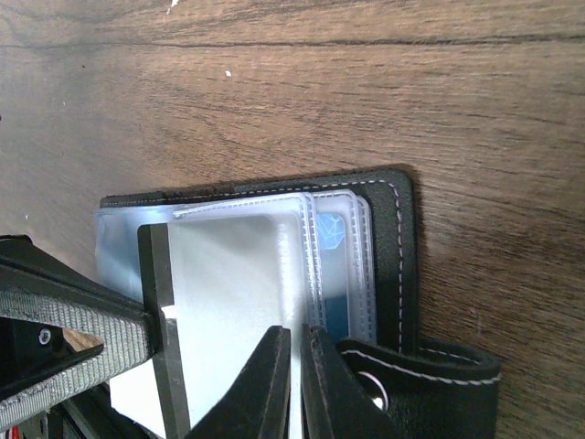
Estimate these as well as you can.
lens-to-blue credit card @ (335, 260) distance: 3.4 inches
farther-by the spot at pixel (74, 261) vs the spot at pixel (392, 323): 5.1 inches
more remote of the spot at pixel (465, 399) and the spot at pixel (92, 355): the spot at pixel (92, 355)
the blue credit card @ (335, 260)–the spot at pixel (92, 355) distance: 3.7 inches
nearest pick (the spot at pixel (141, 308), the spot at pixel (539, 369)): the spot at pixel (539, 369)
